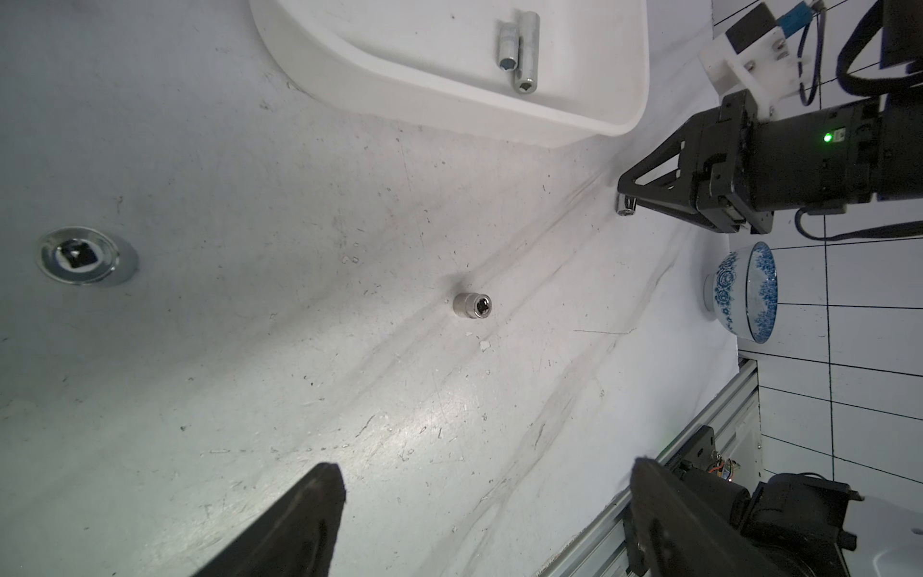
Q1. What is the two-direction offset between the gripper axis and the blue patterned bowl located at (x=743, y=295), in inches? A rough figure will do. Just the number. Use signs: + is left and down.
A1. [-13, 4]

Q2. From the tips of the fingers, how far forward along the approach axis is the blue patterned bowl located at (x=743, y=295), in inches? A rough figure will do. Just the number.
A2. 11

